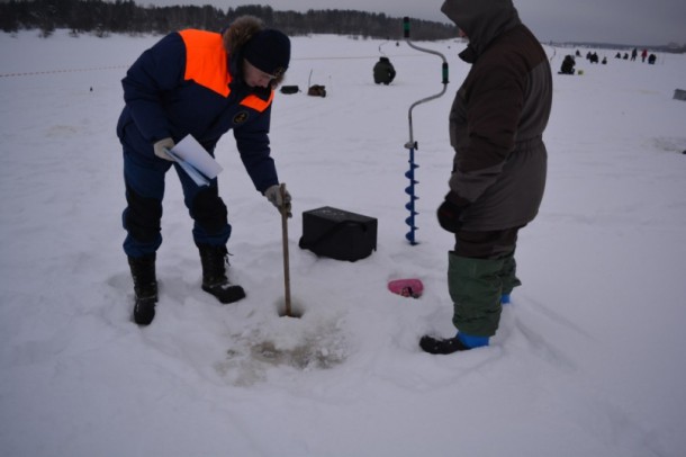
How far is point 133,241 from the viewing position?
247 centimetres

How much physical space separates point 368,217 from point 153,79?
181 centimetres

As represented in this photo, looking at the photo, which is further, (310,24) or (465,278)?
(310,24)

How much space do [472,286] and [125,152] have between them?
1999 millimetres

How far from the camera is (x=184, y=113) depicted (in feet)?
7.11

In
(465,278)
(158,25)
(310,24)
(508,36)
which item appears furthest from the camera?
(310,24)

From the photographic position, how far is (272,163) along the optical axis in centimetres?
273

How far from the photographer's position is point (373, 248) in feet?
11.2

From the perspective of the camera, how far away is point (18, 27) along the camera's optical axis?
26.8 meters

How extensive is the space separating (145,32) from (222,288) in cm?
4351

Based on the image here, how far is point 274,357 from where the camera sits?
230 centimetres

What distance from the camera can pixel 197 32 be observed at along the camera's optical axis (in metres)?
2.15

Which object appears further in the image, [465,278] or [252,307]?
[252,307]

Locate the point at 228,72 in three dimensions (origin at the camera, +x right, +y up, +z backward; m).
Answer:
(-0.57, 0.78, -2.10)

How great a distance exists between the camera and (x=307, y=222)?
3322mm

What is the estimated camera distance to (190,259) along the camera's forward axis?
10.6 feet

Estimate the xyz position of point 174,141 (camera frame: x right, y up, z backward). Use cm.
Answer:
(-90, 47, -224)

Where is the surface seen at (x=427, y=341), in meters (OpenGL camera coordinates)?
(0.47, -0.62, -2.30)

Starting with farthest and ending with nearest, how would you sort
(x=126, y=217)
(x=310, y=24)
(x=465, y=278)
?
(x=310, y=24)
(x=126, y=217)
(x=465, y=278)

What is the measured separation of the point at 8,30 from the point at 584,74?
1307 inches

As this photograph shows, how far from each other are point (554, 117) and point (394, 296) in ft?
27.8

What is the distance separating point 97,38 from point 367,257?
35.9 m

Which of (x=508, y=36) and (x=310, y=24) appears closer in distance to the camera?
(x=508, y=36)
